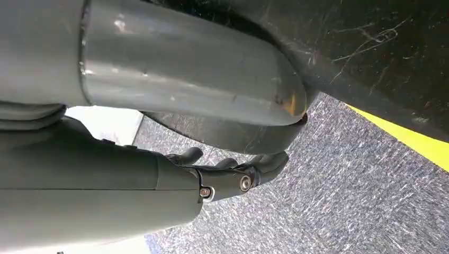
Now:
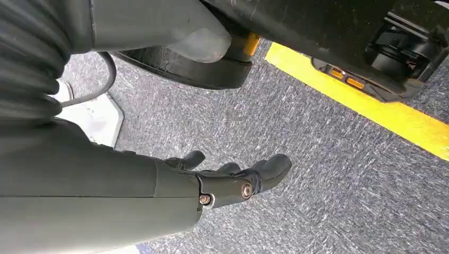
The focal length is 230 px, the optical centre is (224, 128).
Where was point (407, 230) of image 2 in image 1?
out of view
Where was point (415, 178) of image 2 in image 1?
out of view
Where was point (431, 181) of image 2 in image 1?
out of view
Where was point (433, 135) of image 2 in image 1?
out of view
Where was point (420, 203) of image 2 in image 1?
out of view
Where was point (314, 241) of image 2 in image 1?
out of view
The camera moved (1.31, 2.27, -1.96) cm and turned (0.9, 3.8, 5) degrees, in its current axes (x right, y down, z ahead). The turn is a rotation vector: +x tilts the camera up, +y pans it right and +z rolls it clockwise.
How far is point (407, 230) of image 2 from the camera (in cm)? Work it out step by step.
Match in image 1: out of view, so can't triangulate
Estimated depth ≈ 29.7 cm
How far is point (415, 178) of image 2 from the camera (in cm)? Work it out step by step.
Match in image 1: out of view, so can't triangulate
Estimated depth ≈ 29.0 cm
